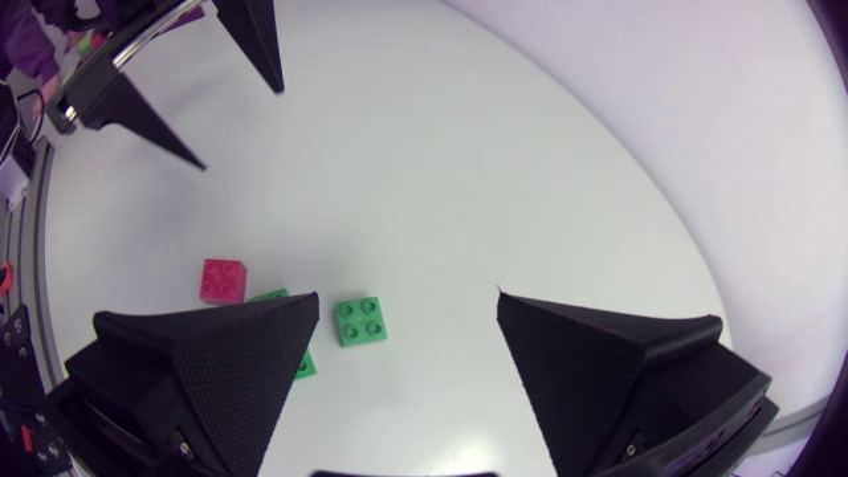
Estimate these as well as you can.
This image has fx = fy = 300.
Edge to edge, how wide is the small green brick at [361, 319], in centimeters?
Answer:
3.2 centimeters, roughly.
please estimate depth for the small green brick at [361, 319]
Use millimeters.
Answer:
Approximately 196 millimeters.
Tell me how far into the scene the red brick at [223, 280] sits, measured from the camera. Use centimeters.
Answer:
Approximately 18.3 centimeters.
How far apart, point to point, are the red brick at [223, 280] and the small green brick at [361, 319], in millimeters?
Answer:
About 104 millimeters apart.
